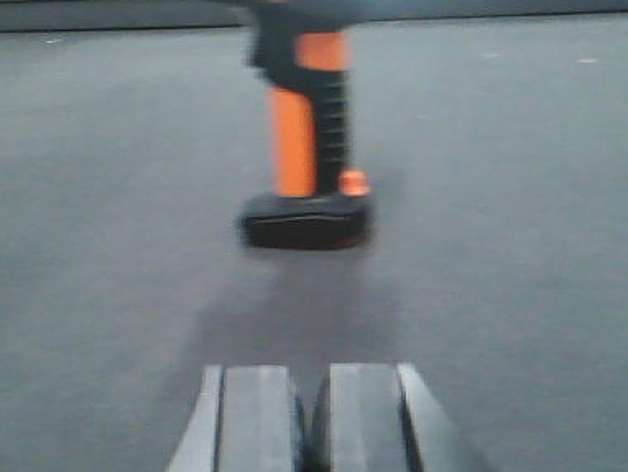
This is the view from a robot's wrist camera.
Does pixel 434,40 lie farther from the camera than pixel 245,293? yes
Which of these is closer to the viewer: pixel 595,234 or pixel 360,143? pixel 595,234
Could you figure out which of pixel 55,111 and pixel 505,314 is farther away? pixel 55,111
